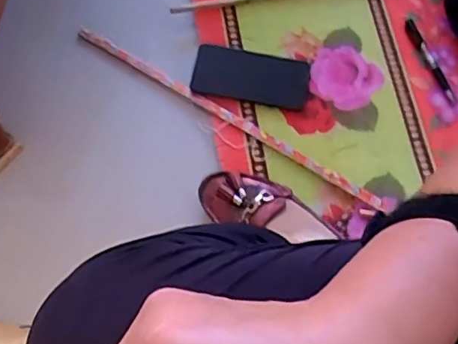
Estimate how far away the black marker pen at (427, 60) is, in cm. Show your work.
Opposite edges: (405, 19), (454, 104)
Physical size parallel to the image plane: about 13.7 cm
Size in the image = sqrt((454 - 405)^2 + (104 - 19)^2) = 98 px
Focal length: about 570 px
Depth = focal length * physical size / size in the image = 570 * 13.7 / 98 = 79.7 cm
